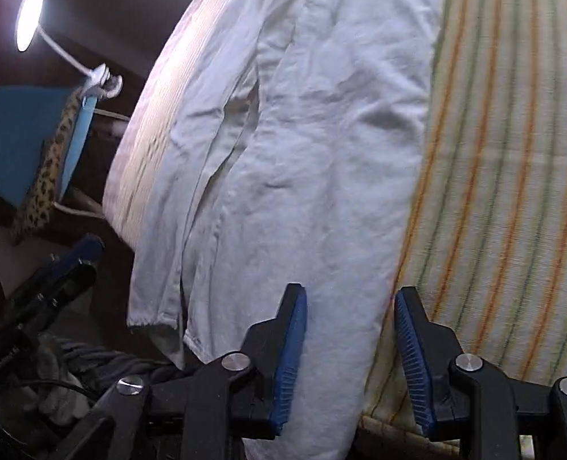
- line length the surface at (x=455, y=179) to the surface at (x=236, y=252): 0.111 meters.
- camera depth of the surface at (x=474, y=182): 0.107 meters.
- the surface at (x=154, y=243) distance from viewpoint: 0.247 meters.
- measured depth of the surface at (x=208, y=397): 0.071 meters.
- the surface at (x=141, y=59) camera distance: 1.527 meters.
- farther of the surface at (x=362, y=401) and the surface at (x=236, y=252): The surface at (x=236, y=252).
